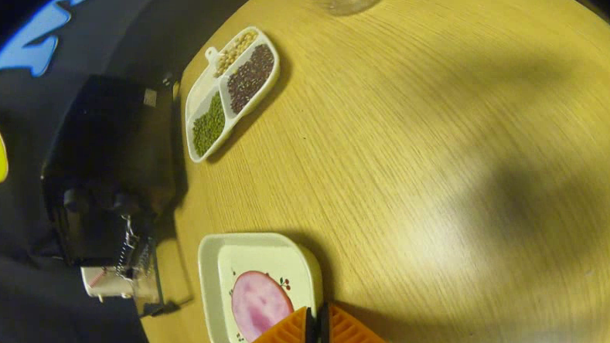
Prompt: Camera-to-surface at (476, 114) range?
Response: Approx. 104 mm.

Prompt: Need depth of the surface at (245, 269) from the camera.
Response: Approx. 188 mm.

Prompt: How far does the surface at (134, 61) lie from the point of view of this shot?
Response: Approx. 346 mm.

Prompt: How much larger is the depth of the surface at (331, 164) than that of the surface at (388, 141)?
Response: Approx. 23 mm.

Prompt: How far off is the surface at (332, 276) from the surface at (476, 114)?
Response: Approx. 136 mm.

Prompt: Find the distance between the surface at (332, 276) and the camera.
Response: Approx. 140 mm.

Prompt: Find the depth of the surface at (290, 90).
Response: Approx. 197 mm.

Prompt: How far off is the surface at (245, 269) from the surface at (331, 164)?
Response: Approx. 122 mm.

